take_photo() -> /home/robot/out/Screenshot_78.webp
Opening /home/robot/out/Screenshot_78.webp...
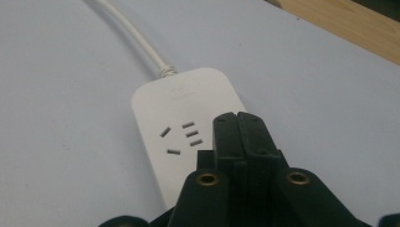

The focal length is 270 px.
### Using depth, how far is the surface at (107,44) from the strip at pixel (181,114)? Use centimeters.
11.1

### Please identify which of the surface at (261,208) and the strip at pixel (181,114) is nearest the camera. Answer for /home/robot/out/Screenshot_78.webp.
surface at (261,208)

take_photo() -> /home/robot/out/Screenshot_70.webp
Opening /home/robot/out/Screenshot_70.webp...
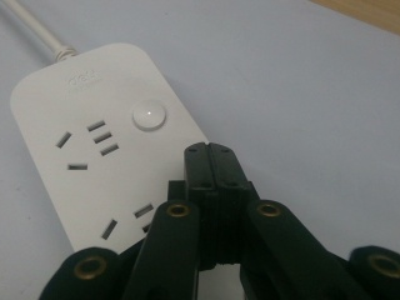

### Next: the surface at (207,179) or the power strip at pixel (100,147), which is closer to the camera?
surface at (207,179)

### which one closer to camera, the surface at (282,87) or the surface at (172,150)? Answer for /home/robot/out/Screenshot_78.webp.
surface at (172,150)

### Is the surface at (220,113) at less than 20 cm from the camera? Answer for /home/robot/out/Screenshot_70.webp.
yes

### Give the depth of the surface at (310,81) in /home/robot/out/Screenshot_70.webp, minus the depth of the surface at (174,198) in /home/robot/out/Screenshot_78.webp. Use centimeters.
4.4

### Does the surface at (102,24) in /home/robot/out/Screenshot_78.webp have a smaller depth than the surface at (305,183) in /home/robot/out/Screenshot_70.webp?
no

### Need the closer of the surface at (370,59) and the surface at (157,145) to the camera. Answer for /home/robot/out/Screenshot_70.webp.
surface at (157,145)

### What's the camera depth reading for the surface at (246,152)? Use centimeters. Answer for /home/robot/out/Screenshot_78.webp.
7.9

